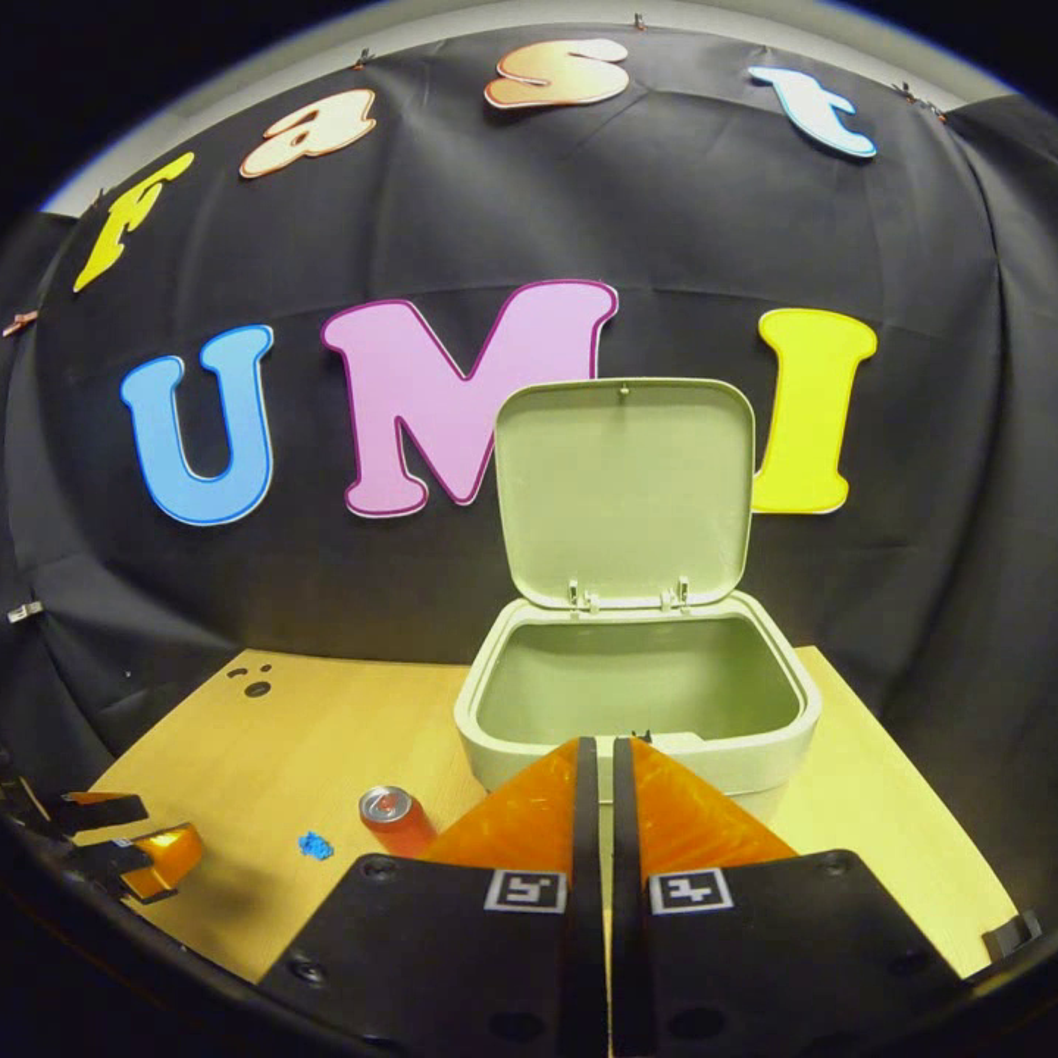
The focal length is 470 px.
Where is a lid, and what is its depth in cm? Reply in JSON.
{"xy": [623, 450], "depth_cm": 34.2}
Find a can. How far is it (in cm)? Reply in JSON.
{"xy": [396, 820], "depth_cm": 31.7}
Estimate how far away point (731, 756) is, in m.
0.202
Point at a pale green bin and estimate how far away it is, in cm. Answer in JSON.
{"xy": [631, 648], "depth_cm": 41.3}
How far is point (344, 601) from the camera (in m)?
0.651
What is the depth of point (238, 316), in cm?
40.7
